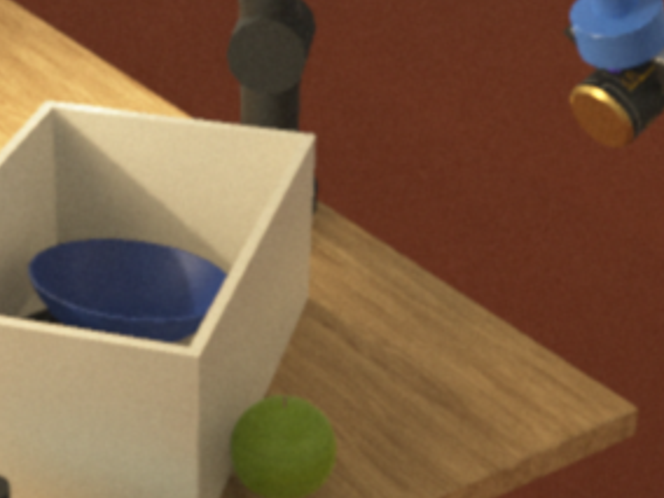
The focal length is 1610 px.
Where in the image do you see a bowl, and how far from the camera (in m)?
[127, 288], 1.471 m

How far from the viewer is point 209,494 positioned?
4.043 ft

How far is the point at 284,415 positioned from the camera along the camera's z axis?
1.241 m

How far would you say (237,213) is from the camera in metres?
1.505

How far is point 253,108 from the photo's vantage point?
161.1 cm

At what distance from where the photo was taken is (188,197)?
150.8 cm

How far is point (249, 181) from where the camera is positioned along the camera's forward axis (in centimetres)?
148.6

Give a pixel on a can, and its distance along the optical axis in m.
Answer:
[630,97], 1.540 m
